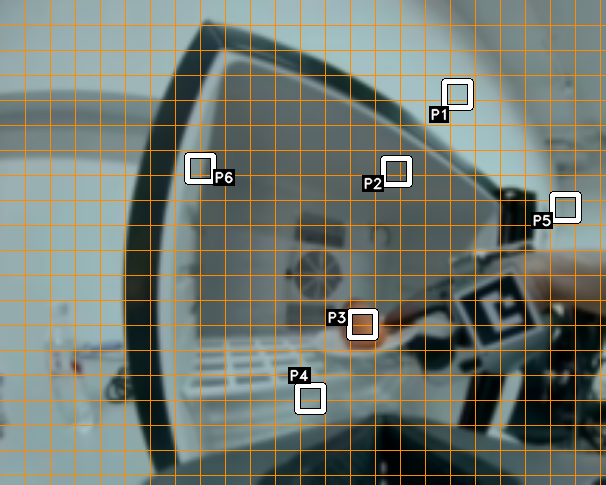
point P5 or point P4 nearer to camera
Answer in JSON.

{"result": "point P4"}

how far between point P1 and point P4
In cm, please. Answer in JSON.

{"result_cm": 158.3}

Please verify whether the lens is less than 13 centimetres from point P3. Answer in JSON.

{"result": false}

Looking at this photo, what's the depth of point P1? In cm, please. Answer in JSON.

{"result_cm": 106.9}

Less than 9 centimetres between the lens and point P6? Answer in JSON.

{"result": false}

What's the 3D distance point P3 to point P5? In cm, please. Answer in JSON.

{"result_cm": 358.9}

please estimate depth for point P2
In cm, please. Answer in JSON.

{"result_cm": 26.8}

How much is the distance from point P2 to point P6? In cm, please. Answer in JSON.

{"result_cm": 20.8}

